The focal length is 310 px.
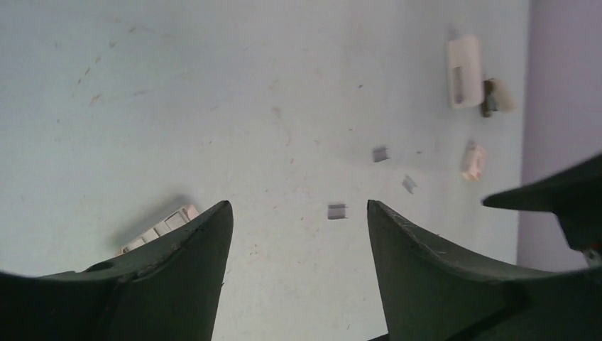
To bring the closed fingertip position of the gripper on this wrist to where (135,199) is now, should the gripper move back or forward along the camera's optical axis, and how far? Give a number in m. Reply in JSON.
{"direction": "forward", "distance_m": 0.086}

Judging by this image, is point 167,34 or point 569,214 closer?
point 167,34

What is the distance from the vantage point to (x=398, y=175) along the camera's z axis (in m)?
0.415

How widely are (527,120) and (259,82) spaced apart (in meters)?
0.669

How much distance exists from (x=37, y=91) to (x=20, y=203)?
0.074 metres

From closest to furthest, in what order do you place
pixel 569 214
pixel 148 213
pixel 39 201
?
pixel 39 201, pixel 148 213, pixel 569 214

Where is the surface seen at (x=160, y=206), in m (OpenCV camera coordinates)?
(-0.115, 0.028, 0.246)

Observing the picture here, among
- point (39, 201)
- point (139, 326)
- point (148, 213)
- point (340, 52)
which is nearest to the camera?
point (139, 326)

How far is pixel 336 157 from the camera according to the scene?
1.153 ft

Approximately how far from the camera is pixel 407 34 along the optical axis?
419mm

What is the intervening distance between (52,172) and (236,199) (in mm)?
136

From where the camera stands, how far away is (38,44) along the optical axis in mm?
201

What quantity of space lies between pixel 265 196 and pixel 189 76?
0.128 metres

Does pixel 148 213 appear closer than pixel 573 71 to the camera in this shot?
Yes

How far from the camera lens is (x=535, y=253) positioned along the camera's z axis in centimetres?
65.8

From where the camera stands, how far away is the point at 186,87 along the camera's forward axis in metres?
0.255

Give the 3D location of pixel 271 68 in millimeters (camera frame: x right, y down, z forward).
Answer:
(-31, -102, 301)

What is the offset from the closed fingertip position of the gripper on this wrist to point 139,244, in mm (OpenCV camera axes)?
(-124, 38, 84)

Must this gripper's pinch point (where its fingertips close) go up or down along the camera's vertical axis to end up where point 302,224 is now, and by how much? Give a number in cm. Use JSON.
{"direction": "down", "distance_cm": 3.8}

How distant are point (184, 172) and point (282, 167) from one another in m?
0.096

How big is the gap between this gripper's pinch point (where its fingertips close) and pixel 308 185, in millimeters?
180

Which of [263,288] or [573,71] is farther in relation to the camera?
[573,71]

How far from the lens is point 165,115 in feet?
0.809

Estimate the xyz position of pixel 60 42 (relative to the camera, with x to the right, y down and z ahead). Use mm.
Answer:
(-166, -89, 207)

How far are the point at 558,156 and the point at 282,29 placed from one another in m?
0.655

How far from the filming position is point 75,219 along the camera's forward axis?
0.214 m

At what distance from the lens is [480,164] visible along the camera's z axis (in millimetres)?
508
